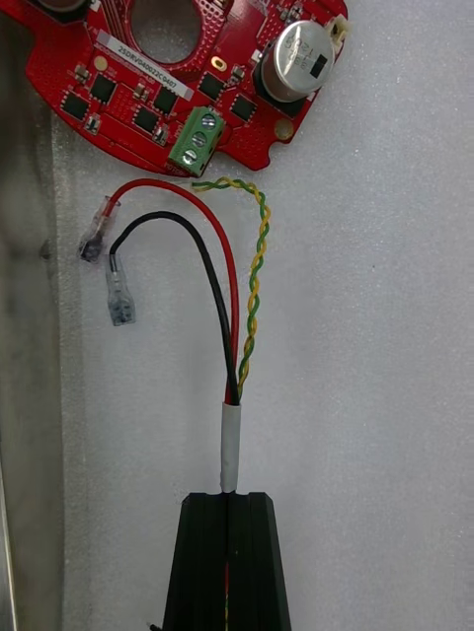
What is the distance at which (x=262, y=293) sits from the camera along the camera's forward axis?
127 mm

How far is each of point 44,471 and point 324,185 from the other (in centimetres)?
13.0

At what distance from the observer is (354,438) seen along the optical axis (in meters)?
0.14

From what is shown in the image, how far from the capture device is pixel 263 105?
0.370 ft

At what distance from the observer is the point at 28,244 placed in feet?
0.38

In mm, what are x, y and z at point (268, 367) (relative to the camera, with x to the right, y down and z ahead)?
(13, 18, 132)

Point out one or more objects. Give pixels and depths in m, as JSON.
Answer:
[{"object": "round red circuit board", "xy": [197, 78], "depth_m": 0.108}]

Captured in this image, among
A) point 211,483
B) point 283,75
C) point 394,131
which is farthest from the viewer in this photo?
point 211,483

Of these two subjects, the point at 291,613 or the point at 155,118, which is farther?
the point at 291,613

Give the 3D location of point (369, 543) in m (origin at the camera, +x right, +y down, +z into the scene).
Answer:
(0.053, 0.086, 0.145)

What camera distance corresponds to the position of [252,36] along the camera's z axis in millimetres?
107

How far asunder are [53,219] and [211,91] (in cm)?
6.1

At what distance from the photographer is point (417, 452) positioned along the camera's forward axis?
139 millimetres

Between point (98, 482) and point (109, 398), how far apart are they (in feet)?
0.11

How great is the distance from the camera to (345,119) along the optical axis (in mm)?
118

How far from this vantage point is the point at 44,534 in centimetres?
13.1

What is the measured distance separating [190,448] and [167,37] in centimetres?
12.7

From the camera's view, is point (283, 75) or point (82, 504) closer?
point (283, 75)
